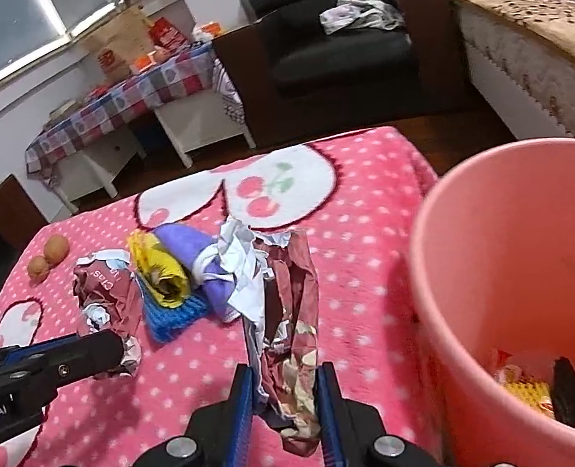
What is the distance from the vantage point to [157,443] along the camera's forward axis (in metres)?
0.188

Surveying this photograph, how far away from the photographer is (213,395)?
0.670 ft

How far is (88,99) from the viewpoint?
72.97 inches

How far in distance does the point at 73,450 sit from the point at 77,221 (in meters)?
0.345

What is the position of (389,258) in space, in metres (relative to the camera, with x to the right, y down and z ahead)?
(0.063, 0.015, 0.229)

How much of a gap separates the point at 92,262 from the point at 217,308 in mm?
86

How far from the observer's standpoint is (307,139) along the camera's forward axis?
1573 mm

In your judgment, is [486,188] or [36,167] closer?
[486,188]

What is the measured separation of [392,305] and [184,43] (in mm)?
2267

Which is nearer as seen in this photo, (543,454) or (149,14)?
(543,454)

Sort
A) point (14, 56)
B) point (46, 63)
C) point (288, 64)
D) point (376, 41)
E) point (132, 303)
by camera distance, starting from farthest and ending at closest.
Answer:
point (46, 63) → point (14, 56) → point (288, 64) → point (376, 41) → point (132, 303)

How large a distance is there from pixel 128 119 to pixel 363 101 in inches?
41.56

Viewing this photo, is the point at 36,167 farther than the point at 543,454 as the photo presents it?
Yes

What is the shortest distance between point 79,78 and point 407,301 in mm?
2766

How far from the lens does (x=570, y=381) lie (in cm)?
25.6

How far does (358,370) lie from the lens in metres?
0.177

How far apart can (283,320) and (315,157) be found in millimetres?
258

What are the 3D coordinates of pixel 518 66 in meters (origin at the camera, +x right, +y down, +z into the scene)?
(0.558, -0.428, 0.754)

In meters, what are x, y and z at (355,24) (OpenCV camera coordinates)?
(0.268, -0.853, 1.370)

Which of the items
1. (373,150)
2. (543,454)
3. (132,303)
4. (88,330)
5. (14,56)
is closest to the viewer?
(543,454)

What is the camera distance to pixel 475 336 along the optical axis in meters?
0.276

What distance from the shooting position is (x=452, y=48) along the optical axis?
1198mm

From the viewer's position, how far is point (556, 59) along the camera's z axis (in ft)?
1.769
